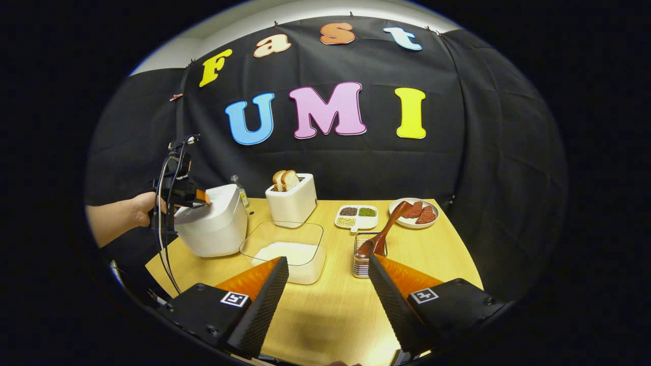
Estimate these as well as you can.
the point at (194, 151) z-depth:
78.2 cm
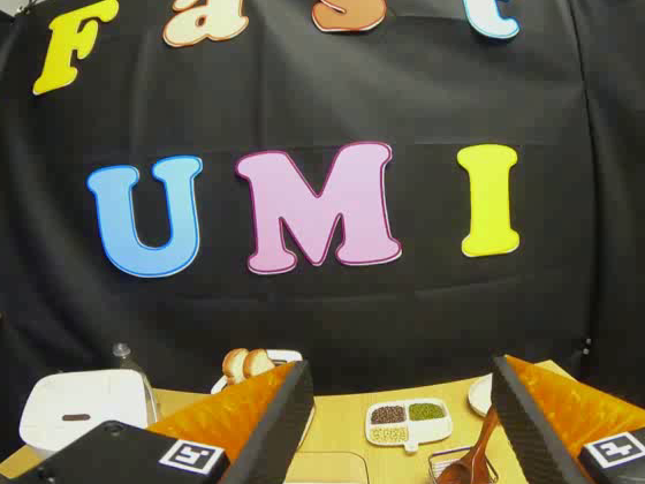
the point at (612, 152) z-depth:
78.4 cm
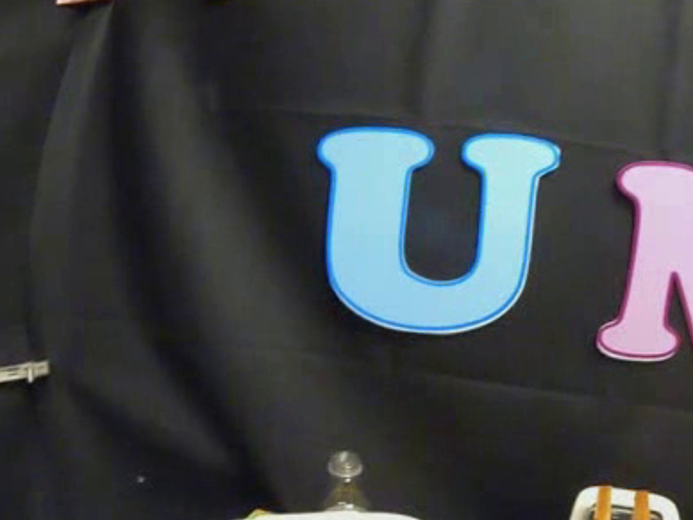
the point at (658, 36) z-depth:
65.5 cm
